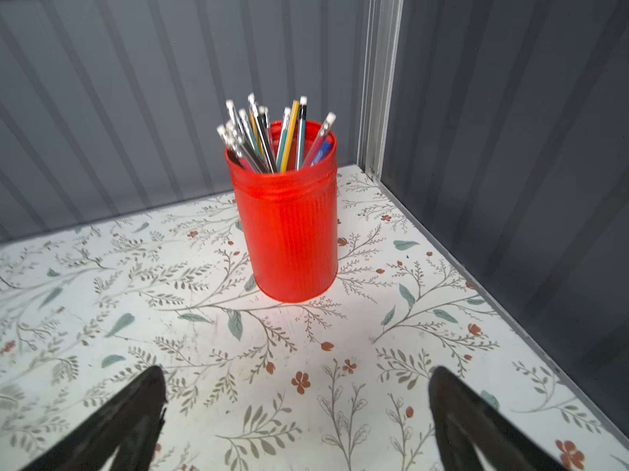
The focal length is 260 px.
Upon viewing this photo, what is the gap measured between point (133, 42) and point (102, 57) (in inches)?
1.71

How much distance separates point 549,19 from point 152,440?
358mm

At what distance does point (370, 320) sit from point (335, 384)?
0.070m

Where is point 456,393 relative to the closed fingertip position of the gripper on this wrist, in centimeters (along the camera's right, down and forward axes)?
(5.1, -0.2, -0.9)

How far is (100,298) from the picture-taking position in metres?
0.307

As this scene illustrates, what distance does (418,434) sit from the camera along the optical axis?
212 mm

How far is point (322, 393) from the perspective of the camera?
0.765ft

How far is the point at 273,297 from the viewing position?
0.982ft

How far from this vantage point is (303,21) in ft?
1.215

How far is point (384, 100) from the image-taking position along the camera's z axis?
1.477 ft

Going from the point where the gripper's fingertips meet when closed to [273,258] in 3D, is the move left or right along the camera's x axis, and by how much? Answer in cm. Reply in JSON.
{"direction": "left", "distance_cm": 3.4}

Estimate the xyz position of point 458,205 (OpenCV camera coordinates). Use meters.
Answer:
(0.189, -0.037, 0.362)

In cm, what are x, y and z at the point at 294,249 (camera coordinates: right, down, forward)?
(-2.0, 1.2, 24.8)

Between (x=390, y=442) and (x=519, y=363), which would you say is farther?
(x=519, y=363)

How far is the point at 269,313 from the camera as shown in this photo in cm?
28.9

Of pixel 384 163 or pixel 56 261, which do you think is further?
pixel 384 163

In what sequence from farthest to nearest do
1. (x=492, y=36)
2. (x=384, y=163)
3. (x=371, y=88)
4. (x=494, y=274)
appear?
(x=384, y=163) > (x=371, y=88) > (x=494, y=274) > (x=492, y=36)

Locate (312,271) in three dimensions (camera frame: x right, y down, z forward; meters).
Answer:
(-0.004, 0.034, 0.274)

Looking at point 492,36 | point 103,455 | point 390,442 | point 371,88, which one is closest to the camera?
point 103,455

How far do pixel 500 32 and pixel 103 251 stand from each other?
20.99 inches

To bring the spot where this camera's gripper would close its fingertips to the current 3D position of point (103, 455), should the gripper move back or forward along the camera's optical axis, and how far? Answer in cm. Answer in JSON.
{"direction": "back", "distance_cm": 3.7}

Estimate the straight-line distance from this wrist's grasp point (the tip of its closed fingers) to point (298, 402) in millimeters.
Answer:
158

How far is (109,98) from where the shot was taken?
349 mm

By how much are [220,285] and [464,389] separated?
0.930 feet

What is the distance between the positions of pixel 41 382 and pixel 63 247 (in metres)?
0.208

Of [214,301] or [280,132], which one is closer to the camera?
[280,132]

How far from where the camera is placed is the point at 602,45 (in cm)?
19.9
